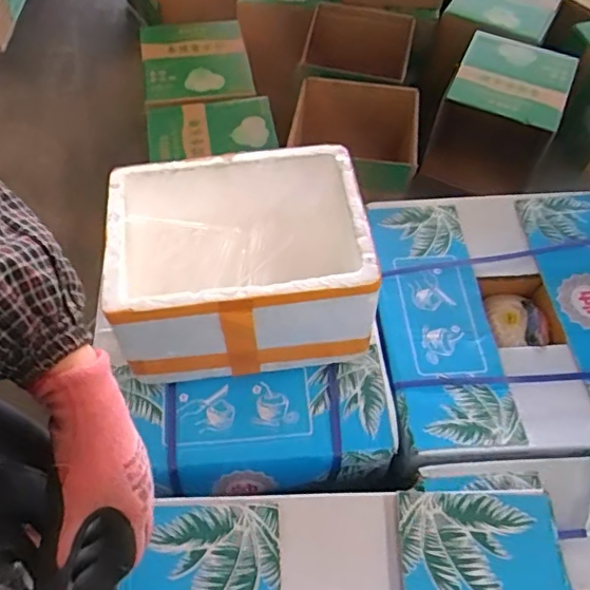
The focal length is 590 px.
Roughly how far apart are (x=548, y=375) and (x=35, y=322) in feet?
2.52

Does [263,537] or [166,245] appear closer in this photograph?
[263,537]

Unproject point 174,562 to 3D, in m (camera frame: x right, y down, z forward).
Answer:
(-0.119, 0.264, 0.584)

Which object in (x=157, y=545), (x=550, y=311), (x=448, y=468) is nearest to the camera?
(x=157, y=545)

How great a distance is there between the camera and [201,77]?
1447 mm

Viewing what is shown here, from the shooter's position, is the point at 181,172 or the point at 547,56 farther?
the point at 547,56

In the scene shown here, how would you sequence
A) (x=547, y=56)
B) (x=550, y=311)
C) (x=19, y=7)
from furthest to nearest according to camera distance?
(x=19, y=7), (x=547, y=56), (x=550, y=311)

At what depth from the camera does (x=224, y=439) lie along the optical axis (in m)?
0.84

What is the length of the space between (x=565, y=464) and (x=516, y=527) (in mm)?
248

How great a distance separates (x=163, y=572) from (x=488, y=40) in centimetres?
146.6

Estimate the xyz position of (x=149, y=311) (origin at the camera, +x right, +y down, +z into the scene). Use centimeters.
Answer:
(-17.8, 2.1, 71.2)

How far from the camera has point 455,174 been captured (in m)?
1.65

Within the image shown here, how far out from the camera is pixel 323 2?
1581mm

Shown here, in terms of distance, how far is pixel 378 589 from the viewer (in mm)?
581

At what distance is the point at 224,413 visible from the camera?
2.826 ft

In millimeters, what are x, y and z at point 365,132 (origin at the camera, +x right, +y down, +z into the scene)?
(172, -398, 1443)

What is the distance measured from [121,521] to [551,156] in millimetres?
1808

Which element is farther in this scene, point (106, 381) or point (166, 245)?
point (166, 245)

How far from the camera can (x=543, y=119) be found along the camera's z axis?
1.36m

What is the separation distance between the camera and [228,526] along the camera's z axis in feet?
1.96

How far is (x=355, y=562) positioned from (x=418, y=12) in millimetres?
1521

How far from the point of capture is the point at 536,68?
1.49 m

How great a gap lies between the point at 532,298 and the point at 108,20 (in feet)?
5.68
